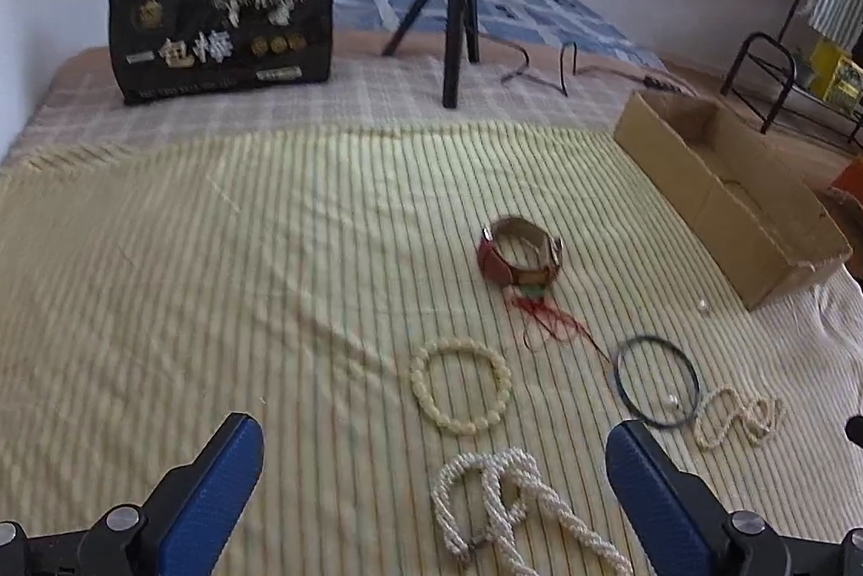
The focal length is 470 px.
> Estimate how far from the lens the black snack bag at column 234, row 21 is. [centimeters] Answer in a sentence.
From where the picture was taken, the black snack bag at column 234, row 21 is about 38.6cm away.
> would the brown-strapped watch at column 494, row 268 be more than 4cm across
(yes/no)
Yes.
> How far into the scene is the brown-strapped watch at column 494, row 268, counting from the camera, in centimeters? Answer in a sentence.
The brown-strapped watch at column 494, row 268 sits 30.6cm from the camera.
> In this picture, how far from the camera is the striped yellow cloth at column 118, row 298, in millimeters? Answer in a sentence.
The estimated depth of the striped yellow cloth at column 118, row 298 from the camera is 254mm.
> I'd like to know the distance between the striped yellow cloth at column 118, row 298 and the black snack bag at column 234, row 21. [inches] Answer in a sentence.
The distance separating the striped yellow cloth at column 118, row 298 and the black snack bag at column 234, row 21 is roughly 12.0in.
